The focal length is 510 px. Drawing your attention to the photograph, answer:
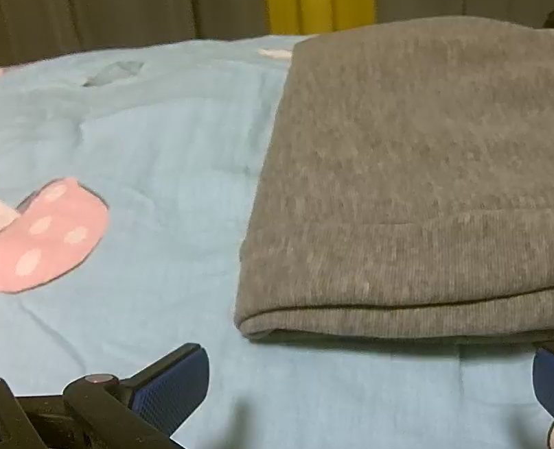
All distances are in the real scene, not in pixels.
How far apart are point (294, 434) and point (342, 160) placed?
0.14 m

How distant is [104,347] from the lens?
0.23 m

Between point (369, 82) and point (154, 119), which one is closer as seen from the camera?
point (369, 82)

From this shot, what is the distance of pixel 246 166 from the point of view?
32.0cm

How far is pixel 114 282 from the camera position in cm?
26.0

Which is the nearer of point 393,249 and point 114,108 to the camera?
point 393,249

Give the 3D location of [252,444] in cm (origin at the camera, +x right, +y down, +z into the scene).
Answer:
(-1.2, 8.5, 18.8)

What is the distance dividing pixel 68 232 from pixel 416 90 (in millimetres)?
225

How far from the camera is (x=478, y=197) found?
0.22m

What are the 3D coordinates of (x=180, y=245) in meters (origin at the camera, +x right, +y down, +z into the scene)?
(-0.053, 0.011, 0.275)

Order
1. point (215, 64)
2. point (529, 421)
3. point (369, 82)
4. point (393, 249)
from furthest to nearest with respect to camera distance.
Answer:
point (215, 64) → point (369, 82) → point (393, 249) → point (529, 421)

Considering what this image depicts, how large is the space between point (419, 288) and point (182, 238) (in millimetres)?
136

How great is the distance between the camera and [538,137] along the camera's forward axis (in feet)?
0.82

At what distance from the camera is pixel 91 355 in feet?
0.75

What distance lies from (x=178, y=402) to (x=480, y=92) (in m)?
0.25

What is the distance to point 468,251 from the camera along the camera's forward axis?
20.0 centimetres

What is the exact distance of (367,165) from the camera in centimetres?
25.3

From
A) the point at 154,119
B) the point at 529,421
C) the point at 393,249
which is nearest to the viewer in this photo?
the point at 529,421

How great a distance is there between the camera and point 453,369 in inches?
7.85

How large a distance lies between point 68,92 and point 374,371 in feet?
1.38

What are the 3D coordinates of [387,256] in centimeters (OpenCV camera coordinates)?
(4.6, 1.3, 21.0)

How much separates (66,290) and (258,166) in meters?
0.14
